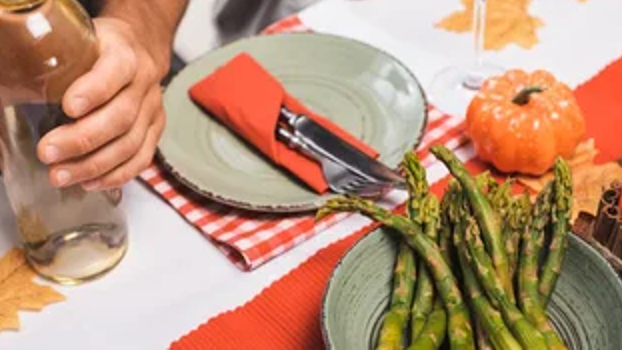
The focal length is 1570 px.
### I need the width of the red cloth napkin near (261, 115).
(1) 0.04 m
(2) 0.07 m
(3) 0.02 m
(2) 0.07 m

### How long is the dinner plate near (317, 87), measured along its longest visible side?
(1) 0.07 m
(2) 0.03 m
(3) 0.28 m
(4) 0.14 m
(3) 0.28 m

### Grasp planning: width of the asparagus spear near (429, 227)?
0.01 m

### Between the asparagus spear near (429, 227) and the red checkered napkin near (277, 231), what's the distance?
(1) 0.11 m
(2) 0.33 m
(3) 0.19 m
(3) 0.19 m

